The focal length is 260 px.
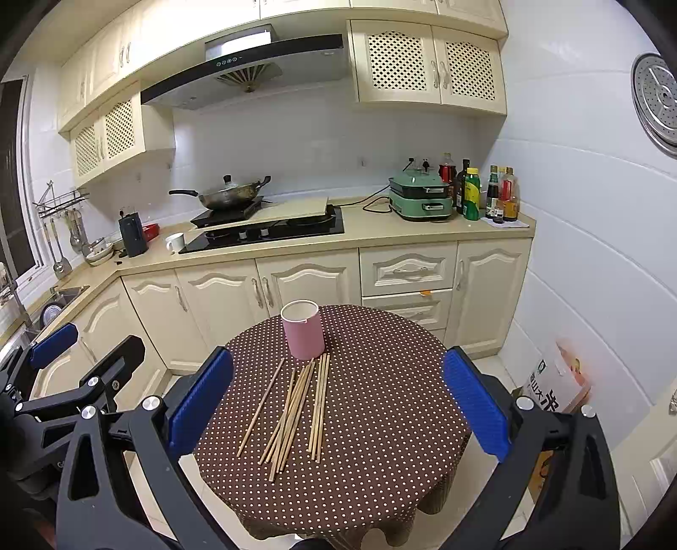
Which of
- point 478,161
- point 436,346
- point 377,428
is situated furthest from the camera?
point 478,161

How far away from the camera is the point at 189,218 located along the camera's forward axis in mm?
1474

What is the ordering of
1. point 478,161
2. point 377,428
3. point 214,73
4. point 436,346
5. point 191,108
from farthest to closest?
point 478,161 → point 191,108 → point 214,73 → point 436,346 → point 377,428

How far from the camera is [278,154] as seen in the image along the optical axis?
1.317 meters

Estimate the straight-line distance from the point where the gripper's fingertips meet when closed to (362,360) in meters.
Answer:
0.438

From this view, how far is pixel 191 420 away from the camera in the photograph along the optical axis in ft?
0.249

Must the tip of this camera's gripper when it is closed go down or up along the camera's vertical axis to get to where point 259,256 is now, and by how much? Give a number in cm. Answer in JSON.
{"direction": "up", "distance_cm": 11.1}

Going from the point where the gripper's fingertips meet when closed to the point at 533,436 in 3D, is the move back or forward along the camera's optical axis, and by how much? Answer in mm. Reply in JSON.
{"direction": "back", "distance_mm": 75}

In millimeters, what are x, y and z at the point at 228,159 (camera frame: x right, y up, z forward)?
(-634, 675, 1309)

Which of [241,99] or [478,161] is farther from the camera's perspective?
[478,161]

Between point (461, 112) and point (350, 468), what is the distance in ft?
5.040

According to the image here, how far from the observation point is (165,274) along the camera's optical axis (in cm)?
100.8

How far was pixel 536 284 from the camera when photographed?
0.945 m

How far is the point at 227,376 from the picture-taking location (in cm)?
10.8

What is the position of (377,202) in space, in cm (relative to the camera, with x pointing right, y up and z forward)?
(22.0, 41.2, 141.4)

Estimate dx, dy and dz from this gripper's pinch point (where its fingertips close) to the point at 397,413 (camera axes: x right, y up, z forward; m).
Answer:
(0.105, -0.207, 0.280)

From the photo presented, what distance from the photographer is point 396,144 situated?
4.256ft

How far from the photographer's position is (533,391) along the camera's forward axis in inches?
28.64

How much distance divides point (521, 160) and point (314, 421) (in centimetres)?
131.2

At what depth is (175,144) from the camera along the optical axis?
4.045 ft

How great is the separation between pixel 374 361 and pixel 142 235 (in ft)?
4.490

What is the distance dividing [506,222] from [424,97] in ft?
2.218

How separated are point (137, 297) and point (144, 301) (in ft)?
0.178

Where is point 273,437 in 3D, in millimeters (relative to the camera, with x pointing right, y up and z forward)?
(-110, -276, 376)

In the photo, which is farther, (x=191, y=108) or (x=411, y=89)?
(x=191, y=108)

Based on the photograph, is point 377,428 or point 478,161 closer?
point 377,428

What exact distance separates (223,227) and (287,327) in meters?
0.725
